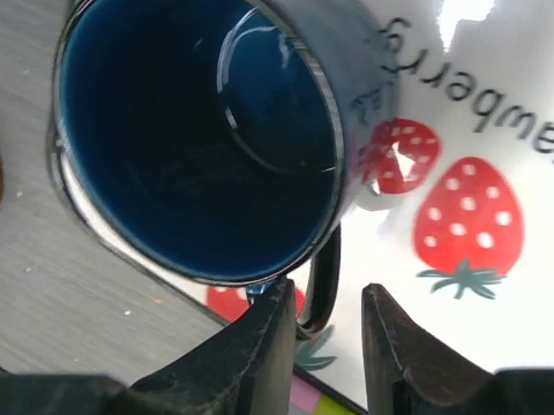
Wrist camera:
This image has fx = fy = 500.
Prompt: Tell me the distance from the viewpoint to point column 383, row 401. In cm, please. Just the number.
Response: 8.0

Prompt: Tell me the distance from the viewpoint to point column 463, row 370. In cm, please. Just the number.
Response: 7.7

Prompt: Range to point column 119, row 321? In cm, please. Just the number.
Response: 32.7

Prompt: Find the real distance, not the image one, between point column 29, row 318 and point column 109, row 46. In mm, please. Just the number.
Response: 278

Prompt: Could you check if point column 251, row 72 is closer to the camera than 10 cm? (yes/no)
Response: No

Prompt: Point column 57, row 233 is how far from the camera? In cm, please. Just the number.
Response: 31.8

